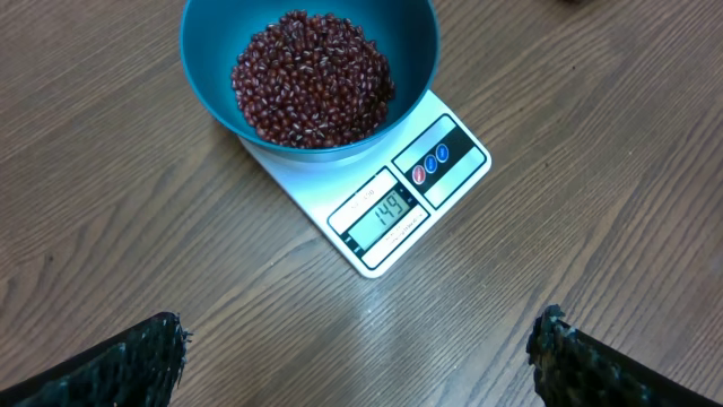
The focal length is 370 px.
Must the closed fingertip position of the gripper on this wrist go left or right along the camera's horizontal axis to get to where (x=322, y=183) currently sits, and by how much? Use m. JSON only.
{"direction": "left", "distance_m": 0.032}

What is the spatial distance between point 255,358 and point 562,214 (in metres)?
0.285

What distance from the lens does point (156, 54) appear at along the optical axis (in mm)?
336

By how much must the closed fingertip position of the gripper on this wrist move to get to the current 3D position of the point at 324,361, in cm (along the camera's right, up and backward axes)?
(-2.9, -8.7, -18.7)

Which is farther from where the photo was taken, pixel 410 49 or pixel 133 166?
pixel 133 166

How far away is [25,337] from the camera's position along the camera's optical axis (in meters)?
0.272

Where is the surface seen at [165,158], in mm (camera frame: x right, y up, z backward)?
(-170, 40, -313)

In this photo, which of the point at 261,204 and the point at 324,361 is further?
the point at 261,204

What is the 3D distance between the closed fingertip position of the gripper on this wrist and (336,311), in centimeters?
20.4

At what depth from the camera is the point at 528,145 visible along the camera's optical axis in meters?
0.339

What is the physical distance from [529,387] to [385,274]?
0.144m

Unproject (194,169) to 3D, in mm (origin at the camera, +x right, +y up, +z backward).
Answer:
(-144, 31, -312)

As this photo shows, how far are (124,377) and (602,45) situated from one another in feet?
1.522

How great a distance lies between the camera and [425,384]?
28.3cm

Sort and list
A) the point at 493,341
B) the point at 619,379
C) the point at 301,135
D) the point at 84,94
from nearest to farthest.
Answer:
the point at 619,379, the point at 301,135, the point at 493,341, the point at 84,94

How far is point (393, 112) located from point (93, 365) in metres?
0.249

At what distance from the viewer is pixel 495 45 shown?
0.364m

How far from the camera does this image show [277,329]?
286 millimetres

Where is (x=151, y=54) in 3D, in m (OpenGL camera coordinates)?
(-0.195, 0.139, -0.336)

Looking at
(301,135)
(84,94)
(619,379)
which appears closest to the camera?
(619,379)

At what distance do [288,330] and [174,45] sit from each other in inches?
10.97

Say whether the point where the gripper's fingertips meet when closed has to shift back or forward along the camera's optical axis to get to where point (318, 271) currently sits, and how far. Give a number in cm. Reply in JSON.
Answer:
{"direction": "forward", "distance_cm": 20.3}

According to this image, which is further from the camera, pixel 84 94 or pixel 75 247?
pixel 84 94

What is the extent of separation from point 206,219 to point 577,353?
0.937ft

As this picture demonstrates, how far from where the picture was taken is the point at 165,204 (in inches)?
11.94

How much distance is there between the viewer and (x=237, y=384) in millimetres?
274

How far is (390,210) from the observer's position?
0.297 meters
